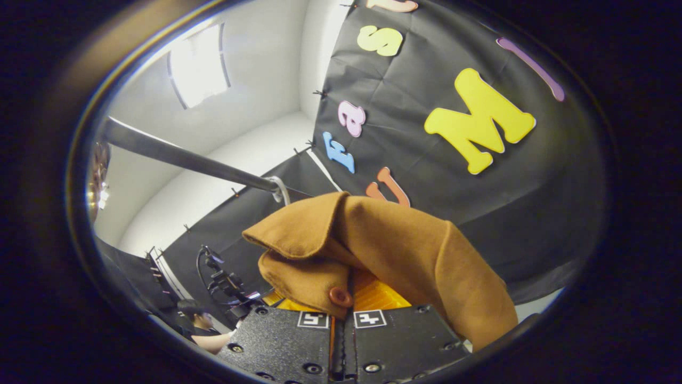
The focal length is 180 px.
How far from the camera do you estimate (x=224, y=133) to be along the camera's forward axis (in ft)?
5.483

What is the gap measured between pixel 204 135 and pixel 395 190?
7.280 feet

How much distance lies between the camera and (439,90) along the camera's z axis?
401mm

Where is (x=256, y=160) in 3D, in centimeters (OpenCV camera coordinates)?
(-101.3, -46.8, 177.4)

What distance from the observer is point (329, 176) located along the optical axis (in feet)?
4.580

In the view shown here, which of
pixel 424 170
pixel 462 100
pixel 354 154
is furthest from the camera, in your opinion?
pixel 354 154

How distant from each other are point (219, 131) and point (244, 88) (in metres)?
0.688

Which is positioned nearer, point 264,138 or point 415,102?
point 415,102

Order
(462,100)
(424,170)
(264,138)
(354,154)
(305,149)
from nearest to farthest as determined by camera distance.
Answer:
(462,100) → (424,170) → (354,154) → (305,149) → (264,138)

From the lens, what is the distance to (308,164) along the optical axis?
1.432 m

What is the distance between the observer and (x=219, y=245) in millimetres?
1032

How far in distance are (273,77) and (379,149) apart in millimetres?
1795

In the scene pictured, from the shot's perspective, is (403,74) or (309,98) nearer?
(403,74)

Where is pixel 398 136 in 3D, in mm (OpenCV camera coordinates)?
(241, -294, 671)

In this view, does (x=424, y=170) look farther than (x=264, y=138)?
No

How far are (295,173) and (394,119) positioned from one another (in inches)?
38.84

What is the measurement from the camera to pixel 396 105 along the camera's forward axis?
1.959ft

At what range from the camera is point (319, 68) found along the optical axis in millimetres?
1281

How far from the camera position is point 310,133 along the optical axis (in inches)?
79.41

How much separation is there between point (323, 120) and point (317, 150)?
0.368m

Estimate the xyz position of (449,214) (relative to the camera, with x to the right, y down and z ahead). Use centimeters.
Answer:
(44.4, 8.4, 60.3)

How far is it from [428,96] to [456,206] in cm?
48.4

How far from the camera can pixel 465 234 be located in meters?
0.561
